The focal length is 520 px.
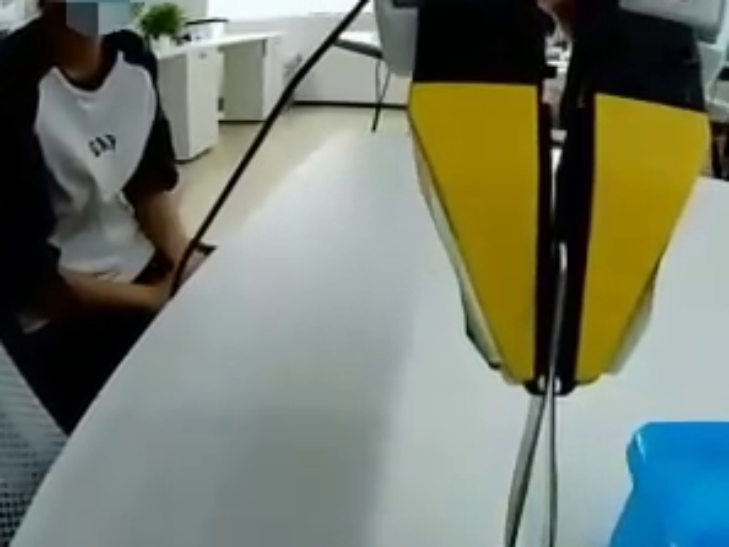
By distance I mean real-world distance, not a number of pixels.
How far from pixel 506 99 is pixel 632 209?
26mm

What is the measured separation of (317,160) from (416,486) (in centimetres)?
41.9

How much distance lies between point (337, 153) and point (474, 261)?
513mm

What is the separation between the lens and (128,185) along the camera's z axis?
80.5 centimetres

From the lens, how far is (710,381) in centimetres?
21.9

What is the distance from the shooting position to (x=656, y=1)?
0.079 meters

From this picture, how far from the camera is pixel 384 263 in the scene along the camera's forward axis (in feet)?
1.093

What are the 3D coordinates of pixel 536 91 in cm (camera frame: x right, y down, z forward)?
(2.5, -2.9, 7.6)

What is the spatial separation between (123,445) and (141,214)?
2.366 feet

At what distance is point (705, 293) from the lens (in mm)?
301

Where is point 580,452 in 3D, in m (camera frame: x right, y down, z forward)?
(0.085, 0.073, 0.187)

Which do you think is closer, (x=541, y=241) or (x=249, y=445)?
(x=541, y=241)

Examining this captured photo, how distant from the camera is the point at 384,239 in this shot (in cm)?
36.7

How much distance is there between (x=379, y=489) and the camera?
0.178 metres

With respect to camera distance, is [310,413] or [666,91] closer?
[666,91]

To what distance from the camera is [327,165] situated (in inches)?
20.74

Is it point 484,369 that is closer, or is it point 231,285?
point 484,369
